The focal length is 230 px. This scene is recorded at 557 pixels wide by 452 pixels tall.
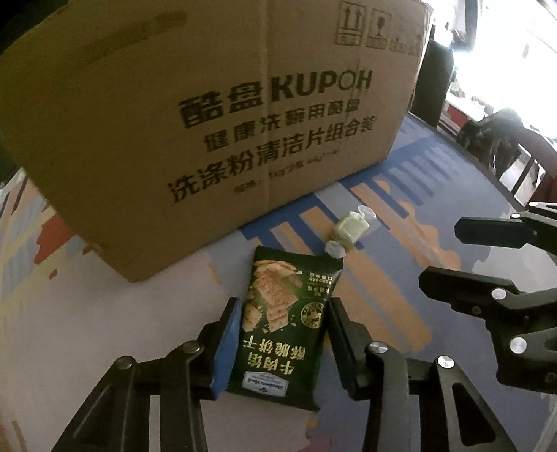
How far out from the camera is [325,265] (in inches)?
5.01

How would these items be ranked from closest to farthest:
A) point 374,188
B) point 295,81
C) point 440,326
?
point 295,81 → point 440,326 → point 374,188

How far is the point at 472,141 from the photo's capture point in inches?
14.83

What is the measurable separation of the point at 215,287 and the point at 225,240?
0.032 metres

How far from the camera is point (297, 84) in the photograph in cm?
9.0

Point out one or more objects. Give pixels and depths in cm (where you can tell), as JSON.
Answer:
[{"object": "green biscuit packet", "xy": [287, 325], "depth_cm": 10.7}, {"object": "counter", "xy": [363, 423]}]

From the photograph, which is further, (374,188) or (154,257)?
(374,188)

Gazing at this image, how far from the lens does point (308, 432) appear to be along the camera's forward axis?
0.082 m

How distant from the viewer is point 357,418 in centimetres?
8.5

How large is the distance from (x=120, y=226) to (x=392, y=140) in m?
0.200

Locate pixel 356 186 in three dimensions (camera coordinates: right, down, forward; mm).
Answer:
(62, -32, 178)

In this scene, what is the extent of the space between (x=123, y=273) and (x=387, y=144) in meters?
0.214

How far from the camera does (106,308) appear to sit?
0.388ft

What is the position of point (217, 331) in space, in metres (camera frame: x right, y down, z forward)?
(-0.025, 0.042, 0.085)

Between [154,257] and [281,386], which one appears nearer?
[281,386]

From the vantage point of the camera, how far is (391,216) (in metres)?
0.160

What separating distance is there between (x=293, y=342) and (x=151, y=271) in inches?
3.69

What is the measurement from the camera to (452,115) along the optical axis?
1298 millimetres
